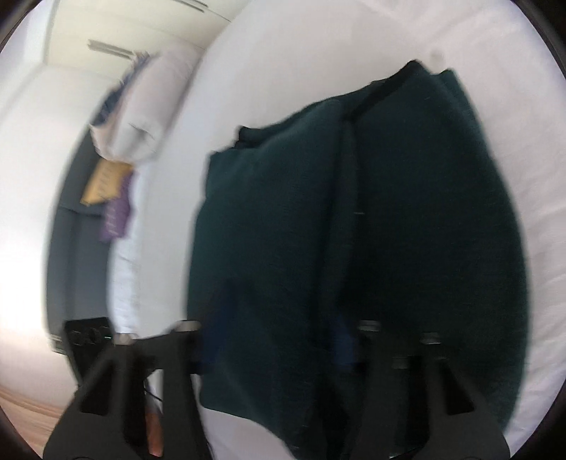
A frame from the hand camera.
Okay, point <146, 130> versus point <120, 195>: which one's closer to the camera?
point <146, 130>
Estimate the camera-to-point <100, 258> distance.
44.5 inches
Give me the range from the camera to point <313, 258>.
5.3 inches
